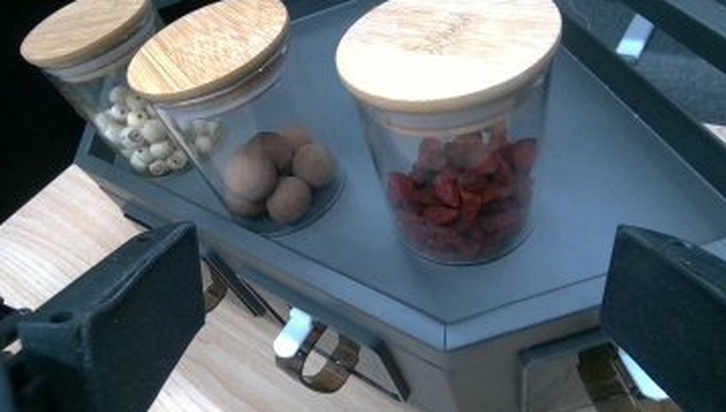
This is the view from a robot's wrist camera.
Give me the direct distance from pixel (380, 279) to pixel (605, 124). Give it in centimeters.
approx 13.1 centimeters
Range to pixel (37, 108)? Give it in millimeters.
About 605 millimeters from the camera.
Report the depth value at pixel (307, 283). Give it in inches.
6.8 inches.
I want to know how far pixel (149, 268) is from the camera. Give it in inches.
Its depth is about 2.8 inches.
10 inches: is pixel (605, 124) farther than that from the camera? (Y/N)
N
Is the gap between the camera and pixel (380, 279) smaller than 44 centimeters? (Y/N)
Y
